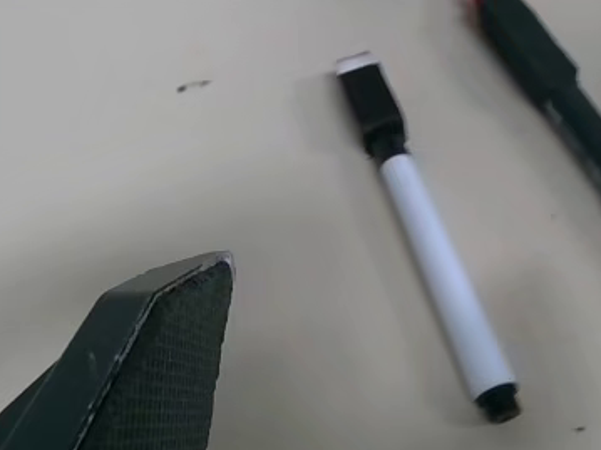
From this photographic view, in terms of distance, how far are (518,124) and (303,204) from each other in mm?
64

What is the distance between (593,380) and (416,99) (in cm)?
9.5

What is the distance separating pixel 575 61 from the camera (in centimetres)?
18.7

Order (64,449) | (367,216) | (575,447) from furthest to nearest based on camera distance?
(367,216), (575,447), (64,449)

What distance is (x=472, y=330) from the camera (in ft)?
0.47

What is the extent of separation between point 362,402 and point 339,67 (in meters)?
0.10

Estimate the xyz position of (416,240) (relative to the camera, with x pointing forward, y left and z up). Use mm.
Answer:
(160, -28, -4)

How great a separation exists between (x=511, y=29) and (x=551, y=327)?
90 millimetres

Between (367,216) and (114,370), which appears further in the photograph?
(367,216)

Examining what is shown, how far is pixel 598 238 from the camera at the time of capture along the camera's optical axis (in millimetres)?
154

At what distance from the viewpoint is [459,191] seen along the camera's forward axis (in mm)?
170

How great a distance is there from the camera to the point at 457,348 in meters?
0.14

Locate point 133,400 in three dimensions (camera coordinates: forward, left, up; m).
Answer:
(0.069, 0.017, -0.018)

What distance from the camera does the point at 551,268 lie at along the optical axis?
152 millimetres

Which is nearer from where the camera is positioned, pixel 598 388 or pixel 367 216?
pixel 598 388

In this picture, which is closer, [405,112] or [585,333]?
[585,333]

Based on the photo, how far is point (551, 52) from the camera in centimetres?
17.8

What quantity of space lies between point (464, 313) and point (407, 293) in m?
0.01

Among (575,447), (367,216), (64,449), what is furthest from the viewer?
(367,216)

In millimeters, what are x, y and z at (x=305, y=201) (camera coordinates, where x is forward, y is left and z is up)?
(178, -2, 6)

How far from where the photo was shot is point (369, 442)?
135 millimetres

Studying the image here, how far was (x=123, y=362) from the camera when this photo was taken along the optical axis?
0.07 m

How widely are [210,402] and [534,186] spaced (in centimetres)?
10.7
